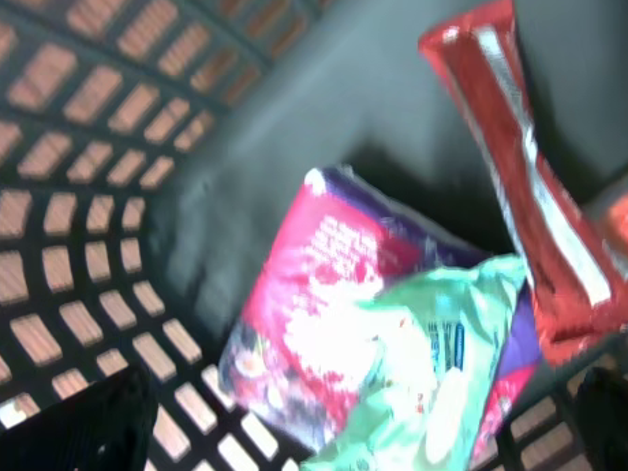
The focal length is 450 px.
From where the picture was taken, the spot at pixel x=178, y=318 is about 28.2 cm away.
A string stretched from the spot at pixel x=447, y=287 to the spot at pixel x=73, y=347 would measure 17.6 cm.
The spot at pixel x=73, y=347 is at a depth of 22.1 cm.
The spot at pixel x=447, y=287 lies at roughly 18.5 cm from the camera.
Relative to the camera, the spot at pixel x=433, y=184 sits at a depth of 24.3 cm.
A straight line from the spot at pixel x=178, y=318 to the spot at pixel x=433, y=184 would be 17.3 cm long.
Of the spot at pixel x=459, y=219 and the spot at pixel x=404, y=246, the more distant from the viewpoint is the spot at pixel x=459, y=219.
The distance between the lens and the spot at pixel x=68, y=206 is 23.1 cm.
